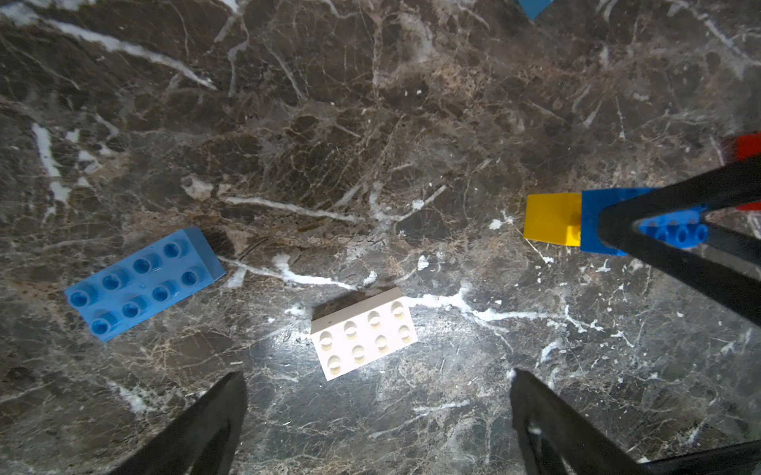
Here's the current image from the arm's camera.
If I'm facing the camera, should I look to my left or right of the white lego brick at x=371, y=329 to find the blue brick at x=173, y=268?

Right.

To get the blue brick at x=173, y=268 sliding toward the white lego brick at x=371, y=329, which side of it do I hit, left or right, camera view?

Left.

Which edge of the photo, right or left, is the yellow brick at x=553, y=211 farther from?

Left.

